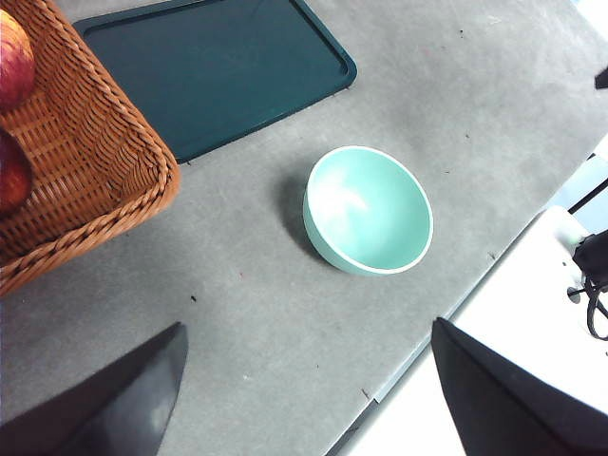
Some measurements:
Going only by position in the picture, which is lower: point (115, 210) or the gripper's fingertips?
In the picture, the gripper's fingertips appear lower than point (115, 210).

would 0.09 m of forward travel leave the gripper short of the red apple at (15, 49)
Yep

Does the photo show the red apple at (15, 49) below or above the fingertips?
The red apple at (15, 49) appears above the fingertips in the photo.

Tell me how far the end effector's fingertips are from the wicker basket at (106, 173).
About 275 mm from the wicker basket at (106, 173).

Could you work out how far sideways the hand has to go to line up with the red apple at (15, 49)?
About 199 mm left, I think.

